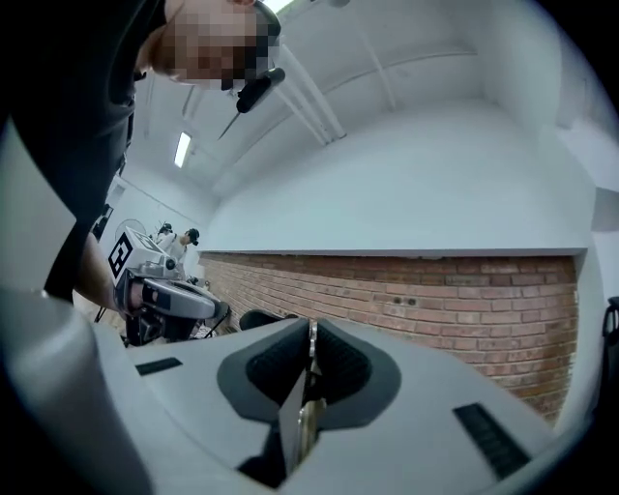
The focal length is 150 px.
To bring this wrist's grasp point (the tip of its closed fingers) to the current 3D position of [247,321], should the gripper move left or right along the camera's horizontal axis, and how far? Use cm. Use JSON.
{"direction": "left", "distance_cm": 28.4}

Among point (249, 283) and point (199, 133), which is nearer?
point (249, 283)

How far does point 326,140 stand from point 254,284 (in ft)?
5.625

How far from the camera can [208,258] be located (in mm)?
2671

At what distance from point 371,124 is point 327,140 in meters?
0.507

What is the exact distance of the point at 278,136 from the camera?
1.774 m

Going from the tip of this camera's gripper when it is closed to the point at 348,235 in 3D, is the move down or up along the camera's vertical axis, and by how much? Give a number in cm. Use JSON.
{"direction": "up", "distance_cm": 11.5}

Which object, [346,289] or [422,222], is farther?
[346,289]

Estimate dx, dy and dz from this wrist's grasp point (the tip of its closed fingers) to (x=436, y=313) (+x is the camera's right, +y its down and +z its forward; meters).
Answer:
(0.576, 0.253, 0.398)

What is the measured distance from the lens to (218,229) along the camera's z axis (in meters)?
2.542

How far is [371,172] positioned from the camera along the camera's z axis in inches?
35.79

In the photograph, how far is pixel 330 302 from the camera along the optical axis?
0.846 meters

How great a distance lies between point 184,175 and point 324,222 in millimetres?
4386

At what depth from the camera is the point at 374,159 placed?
947 mm

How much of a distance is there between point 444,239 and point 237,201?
9.466 feet

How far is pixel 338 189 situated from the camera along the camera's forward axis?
1.026 m

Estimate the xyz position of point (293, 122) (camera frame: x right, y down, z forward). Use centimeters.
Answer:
(-22.4, -159.8, 154.2)

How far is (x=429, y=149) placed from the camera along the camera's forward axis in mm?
702

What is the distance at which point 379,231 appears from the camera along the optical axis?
28.13 inches

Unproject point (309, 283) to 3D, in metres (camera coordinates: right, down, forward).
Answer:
(-0.007, 0.261, 0.993)

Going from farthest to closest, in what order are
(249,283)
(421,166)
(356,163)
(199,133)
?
(199,133) > (249,283) > (356,163) > (421,166)

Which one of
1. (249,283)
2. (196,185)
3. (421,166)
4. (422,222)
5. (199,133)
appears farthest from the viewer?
(196,185)

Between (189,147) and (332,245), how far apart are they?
3.058 m

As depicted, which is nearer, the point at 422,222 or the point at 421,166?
the point at 422,222

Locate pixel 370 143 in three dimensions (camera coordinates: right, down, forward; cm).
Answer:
(51.1, -87.7, 104.4)

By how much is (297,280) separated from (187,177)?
4.364 metres

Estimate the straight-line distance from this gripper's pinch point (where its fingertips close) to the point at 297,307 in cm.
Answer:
93.7
